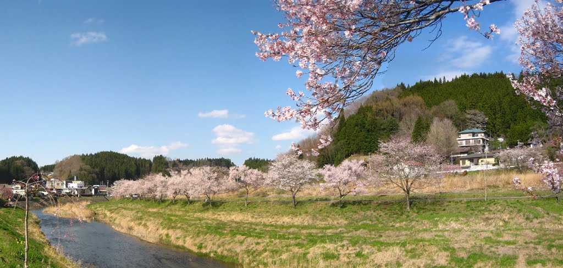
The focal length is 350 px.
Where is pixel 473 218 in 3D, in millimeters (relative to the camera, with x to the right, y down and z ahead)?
(16178, 7152, 29562)

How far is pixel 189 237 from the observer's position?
32531 mm

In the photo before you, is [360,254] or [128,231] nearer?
[360,254]

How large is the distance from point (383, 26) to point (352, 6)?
26.3 inches

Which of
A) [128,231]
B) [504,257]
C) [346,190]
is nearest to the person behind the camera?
[504,257]

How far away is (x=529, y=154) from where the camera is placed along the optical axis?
49.4 metres

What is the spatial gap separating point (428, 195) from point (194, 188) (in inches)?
1503

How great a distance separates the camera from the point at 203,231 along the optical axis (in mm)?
33344

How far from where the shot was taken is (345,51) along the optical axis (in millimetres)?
6188

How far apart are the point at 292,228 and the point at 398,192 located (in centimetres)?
1882

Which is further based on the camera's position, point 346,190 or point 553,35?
point 346,190

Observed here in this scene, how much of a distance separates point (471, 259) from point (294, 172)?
31817mm

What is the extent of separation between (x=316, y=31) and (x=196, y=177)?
63.2 m

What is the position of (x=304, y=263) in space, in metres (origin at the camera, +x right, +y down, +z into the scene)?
(1.39, 7.91, 21.45)

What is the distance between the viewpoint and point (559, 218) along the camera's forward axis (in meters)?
26.7

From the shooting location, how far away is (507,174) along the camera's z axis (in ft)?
154

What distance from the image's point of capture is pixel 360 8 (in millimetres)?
5891

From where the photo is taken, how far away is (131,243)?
3450 cm

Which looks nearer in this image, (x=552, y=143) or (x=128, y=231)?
(x=552, y=143)

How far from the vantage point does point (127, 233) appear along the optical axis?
41219mm

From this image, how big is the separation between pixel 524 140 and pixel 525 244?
6072cm

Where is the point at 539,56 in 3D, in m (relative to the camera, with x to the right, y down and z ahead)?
(7.08, -2.12, 9.63)

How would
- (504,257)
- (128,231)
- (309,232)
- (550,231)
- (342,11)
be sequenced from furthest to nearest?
(128,231) → (309,232) → (550,231) → (504,257) → (342,11)
